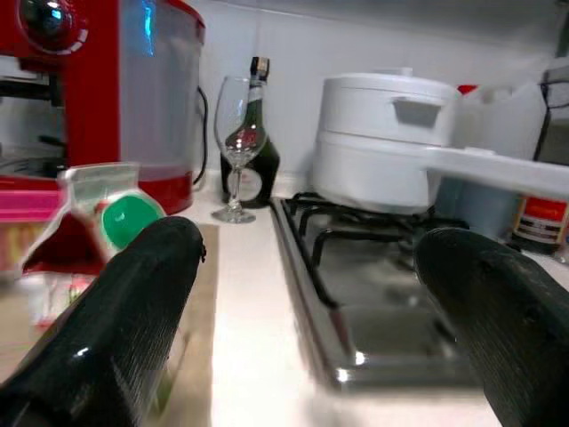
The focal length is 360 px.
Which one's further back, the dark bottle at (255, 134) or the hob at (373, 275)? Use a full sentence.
From the camera's viewpoint, the farther of the dark bottle at (255, 134) and the hob at (373, 275) is the dark bottle.
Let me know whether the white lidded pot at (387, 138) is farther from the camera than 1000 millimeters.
no
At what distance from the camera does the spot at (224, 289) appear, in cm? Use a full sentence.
In this image, the depth of the spot at (224, 289) is roughly 31.3 centimeters.
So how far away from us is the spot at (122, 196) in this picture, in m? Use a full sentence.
In camera coordinates, the spot at (122, 196) has a depth of 0.178 meters.
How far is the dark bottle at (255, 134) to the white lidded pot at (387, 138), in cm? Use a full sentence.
The segment joining the dark bottle at (255, 134) and the white lidded pot at (387, 138) has a length of 19.9 centimeters.
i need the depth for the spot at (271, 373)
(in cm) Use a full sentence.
Measured from the camera, the spot at (271, 373) is 21.7 centimeters away.
